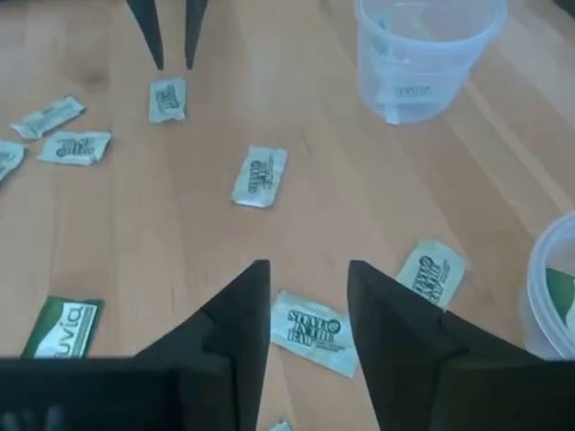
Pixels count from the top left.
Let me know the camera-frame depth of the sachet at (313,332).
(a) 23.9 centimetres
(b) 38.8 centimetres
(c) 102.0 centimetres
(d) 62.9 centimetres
a
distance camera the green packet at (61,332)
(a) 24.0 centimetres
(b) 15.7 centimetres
a
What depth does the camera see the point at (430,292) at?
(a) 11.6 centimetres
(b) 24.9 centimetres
b
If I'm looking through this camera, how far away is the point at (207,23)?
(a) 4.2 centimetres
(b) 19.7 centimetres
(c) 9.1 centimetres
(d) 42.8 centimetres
d
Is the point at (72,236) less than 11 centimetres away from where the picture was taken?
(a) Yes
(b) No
b
